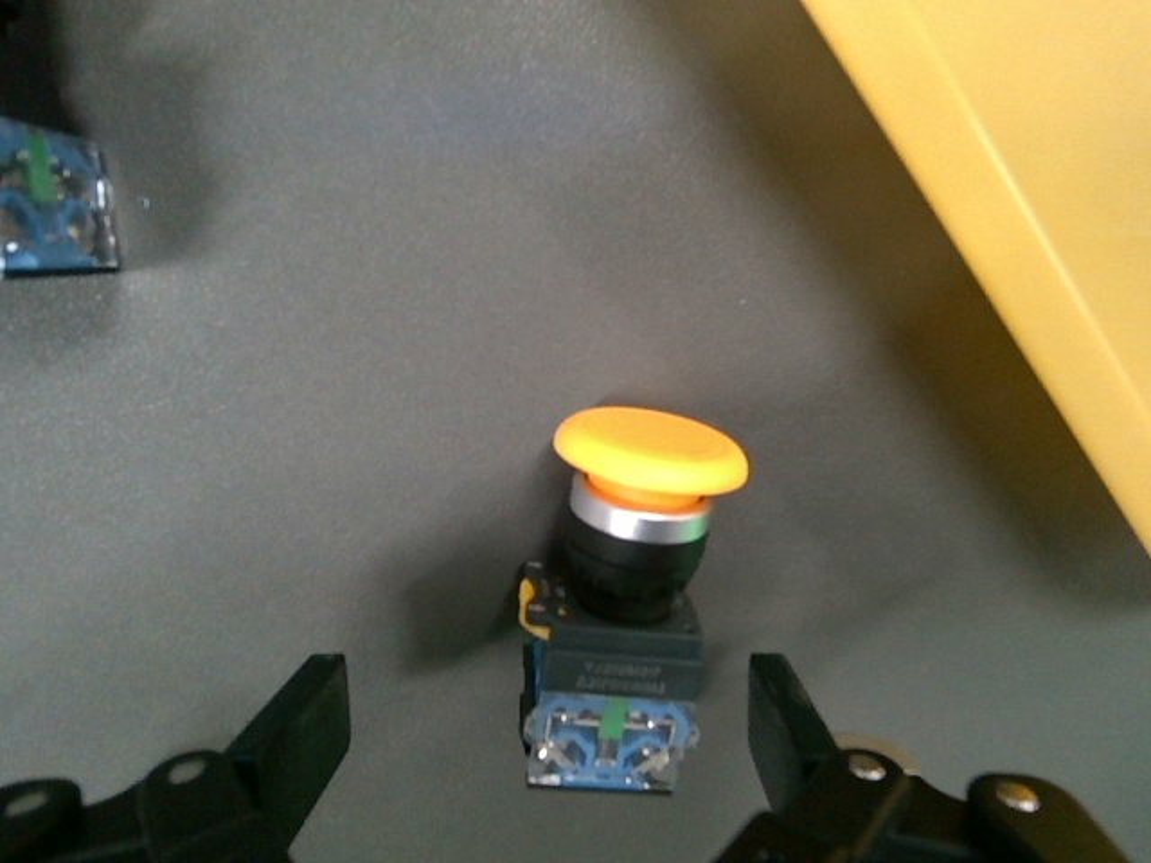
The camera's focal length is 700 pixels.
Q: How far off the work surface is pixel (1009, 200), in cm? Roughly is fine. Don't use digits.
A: three centimetres
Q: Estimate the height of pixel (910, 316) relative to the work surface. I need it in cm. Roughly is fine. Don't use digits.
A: zero centimetres
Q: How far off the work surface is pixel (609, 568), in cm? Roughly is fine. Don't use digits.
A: three centimetres
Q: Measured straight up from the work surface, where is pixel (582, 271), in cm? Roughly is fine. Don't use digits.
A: zero centimetres
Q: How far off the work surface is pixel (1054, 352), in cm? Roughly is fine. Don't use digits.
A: three centimetres
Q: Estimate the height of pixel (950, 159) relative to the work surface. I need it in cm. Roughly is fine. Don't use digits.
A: three centimetres
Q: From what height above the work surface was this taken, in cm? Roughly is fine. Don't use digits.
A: fifteen centimetres
